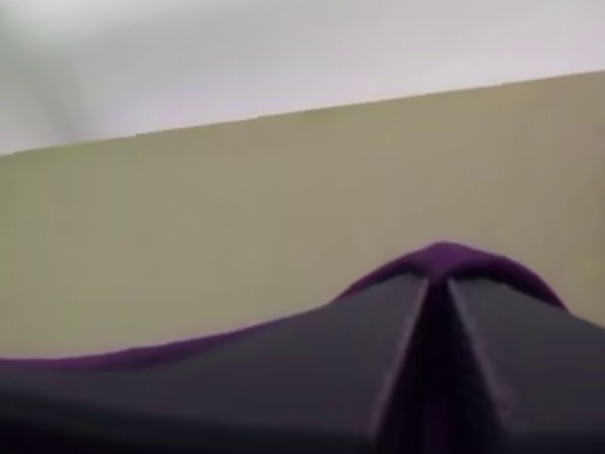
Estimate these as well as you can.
measured depth of the spot at pixel (163, 323) ... 0.526 m
lens-to-spot at pixel (214, 445) distance ... 0.041 m
the spot at pixel (163, 323)–the spot at pixel (369, 8) distance ... 0.339 m
the spot at pixel (430, 14) z-depth ... 0.570 m
the spot at pixel (499, 6) vs the spot at pixel (147, 42) nearer ... the spot at pixel (499, 6)
viewer distance to the spot at pixel (369, 8) ... 0.589 m
